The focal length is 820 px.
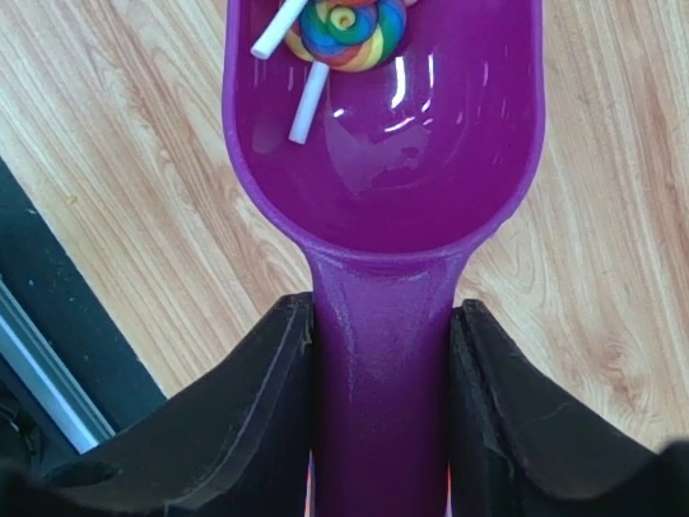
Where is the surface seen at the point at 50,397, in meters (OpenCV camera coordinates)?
(-0.133, 0.063, 0.383)

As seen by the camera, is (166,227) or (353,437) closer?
(353,437)

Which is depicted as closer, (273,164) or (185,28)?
(273,164)

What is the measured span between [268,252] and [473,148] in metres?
0.240

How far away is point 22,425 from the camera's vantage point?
0.361 metres

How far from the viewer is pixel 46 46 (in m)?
0.312

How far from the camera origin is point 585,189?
0.371m

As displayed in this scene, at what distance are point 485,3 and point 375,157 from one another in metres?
0.031

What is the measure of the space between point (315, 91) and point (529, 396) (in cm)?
6.3

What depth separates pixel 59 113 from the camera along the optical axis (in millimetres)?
325

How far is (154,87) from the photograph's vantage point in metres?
0.325

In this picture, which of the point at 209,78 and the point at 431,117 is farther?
the point at 209,78

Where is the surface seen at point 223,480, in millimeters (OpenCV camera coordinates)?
(-10, 18, 70)

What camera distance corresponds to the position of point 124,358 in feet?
1.276

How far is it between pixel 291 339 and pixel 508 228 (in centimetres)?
27.1

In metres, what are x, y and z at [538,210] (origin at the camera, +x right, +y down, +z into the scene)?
(0.089, -0.022, 0.373)

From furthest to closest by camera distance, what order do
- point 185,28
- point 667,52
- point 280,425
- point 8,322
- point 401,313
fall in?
point 8,322 > point 667,52 > point 185,28 > point 401,313 > point 280,425

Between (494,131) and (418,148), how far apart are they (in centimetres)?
1.3

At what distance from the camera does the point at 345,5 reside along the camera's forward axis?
5.03 inches

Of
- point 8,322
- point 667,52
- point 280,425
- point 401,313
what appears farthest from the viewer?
point 8,322

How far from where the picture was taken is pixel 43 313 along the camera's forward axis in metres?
0.380

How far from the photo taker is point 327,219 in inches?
4.96

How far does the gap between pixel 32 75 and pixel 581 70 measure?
224 mm
